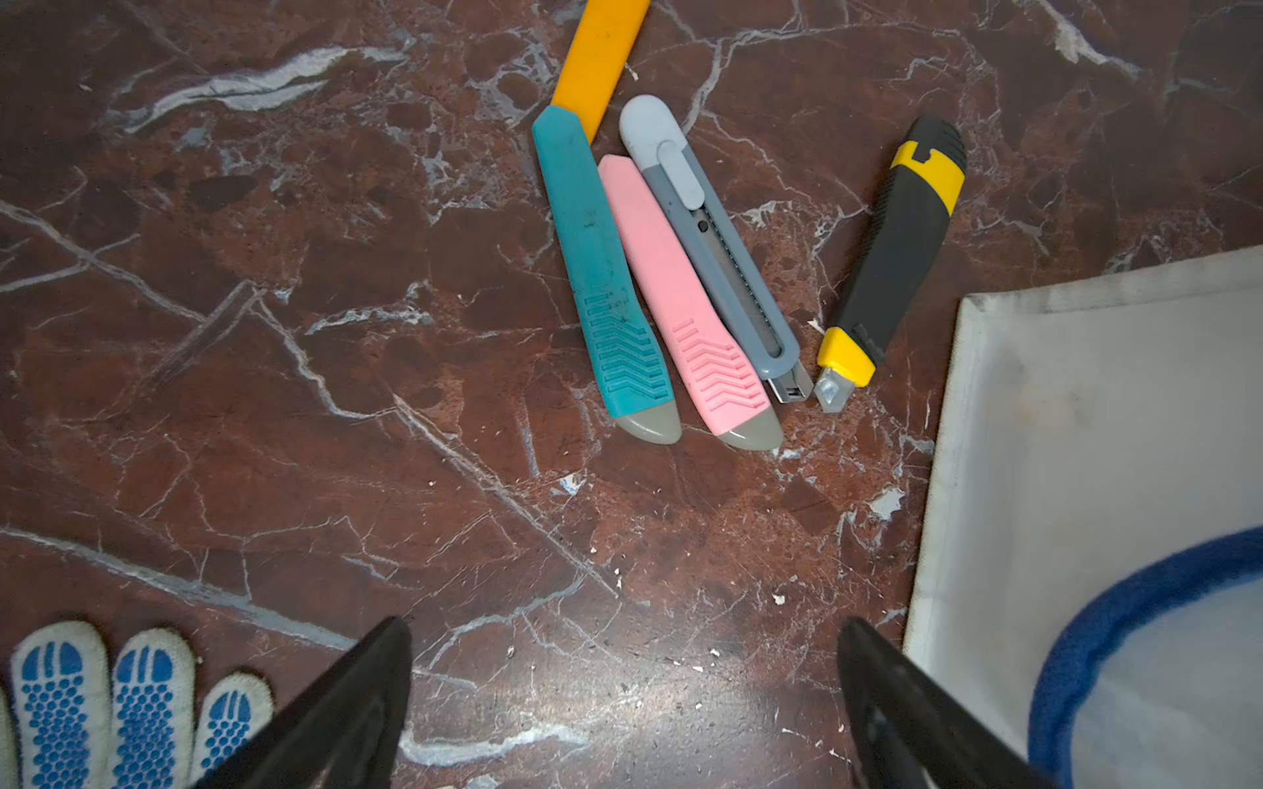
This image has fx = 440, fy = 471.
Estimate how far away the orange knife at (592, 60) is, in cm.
21.6
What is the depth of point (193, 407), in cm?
19.5
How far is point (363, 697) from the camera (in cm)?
7.7
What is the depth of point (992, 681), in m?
0.20
